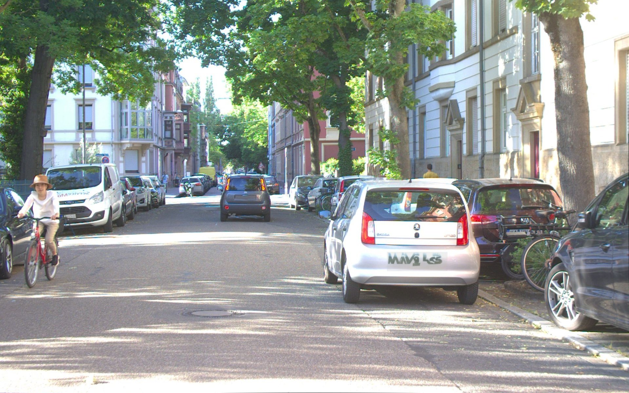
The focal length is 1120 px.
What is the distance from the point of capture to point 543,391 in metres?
8.16

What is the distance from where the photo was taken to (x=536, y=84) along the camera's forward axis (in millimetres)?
26618

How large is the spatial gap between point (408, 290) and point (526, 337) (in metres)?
4.12

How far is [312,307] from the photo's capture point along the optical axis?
13.0 metres

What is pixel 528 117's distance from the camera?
2737 cm

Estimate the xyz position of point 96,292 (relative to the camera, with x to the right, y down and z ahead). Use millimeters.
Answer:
(-2831, 1306, 14740)

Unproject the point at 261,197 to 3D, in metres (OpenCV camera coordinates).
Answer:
(-1.60, 0.15, 35.18)

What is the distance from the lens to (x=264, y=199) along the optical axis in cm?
3524

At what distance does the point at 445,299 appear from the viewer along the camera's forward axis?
46.4ft

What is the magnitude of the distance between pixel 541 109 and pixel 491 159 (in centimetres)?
566

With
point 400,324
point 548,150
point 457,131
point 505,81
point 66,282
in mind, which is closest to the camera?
point 400,324

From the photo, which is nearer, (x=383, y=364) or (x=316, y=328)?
(x=383, y=364)

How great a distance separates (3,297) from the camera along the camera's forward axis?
14596 millimetres

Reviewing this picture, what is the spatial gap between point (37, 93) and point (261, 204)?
2572cm

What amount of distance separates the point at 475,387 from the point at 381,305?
5.09 m

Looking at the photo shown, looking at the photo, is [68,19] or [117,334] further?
[68,19]

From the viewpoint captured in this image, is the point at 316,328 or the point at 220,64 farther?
the point at 220,64

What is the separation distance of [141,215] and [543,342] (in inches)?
1180

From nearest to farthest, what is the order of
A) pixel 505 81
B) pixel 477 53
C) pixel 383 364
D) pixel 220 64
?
pixel 383 364
pixel 505 81
pixel 477 53
pixel 220 64

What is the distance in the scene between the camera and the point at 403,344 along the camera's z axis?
1036cm

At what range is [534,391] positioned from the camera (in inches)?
323

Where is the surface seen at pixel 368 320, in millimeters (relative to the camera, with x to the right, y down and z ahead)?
(594, 1356, 11932)

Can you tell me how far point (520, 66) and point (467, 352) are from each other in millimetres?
19657
